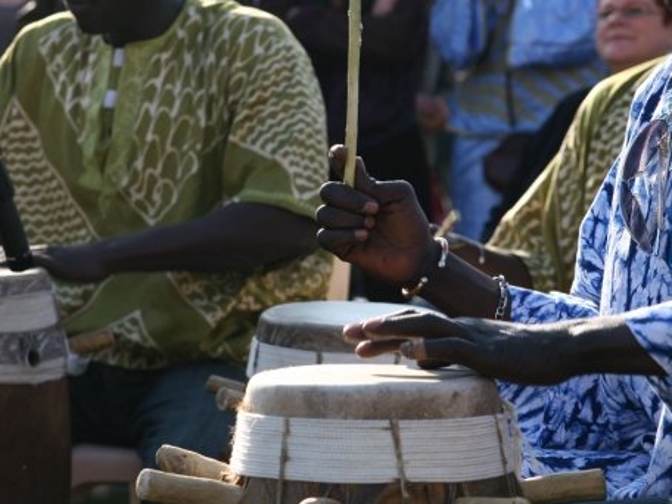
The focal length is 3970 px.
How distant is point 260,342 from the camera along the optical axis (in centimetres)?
824

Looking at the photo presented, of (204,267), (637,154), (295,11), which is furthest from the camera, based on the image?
(295,11)

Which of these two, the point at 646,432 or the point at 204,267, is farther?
the point at 204,267

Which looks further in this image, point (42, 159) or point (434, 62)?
point (434, 62)

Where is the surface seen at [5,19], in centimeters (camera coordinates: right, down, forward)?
(-125, -88, 1502)

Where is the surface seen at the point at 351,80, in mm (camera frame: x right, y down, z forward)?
(23, -256, 5925)

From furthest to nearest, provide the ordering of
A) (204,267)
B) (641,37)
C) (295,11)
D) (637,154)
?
(295,11) > (641,37) > (204,267) > (637,154)

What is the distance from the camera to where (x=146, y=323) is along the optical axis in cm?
958

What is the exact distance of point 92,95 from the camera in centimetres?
991

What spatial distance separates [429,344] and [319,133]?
4.16 m

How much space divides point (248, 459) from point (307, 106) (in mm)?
4074

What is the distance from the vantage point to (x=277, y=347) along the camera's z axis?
26.6 ft

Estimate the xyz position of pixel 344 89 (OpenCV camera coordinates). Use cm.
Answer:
(3, -60, 1466)

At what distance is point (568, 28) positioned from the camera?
14.2 metres

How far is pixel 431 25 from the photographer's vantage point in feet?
49.1

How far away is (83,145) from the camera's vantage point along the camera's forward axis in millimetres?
9883

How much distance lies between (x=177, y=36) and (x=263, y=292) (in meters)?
0.71

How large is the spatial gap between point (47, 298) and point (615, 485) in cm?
235

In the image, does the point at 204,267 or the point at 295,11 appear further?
the point at 295,11

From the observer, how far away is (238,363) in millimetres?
9673

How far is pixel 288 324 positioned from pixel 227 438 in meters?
0.83

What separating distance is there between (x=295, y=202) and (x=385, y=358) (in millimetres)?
1544

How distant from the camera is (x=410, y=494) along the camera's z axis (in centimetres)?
544
